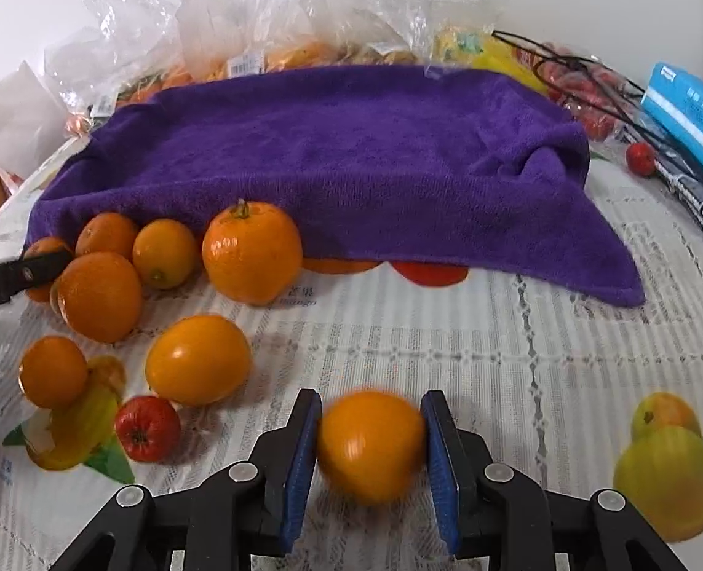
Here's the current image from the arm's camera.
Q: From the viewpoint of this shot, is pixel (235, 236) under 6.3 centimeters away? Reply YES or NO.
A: NO
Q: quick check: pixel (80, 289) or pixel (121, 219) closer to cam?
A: Pixel (80, 289) sits closer.
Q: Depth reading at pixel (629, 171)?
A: Its depth is about 22.5 centimeters.
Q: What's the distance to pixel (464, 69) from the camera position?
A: That's 27.8 centimeters.
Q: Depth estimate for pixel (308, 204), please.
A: Around 16.6 centimeters.
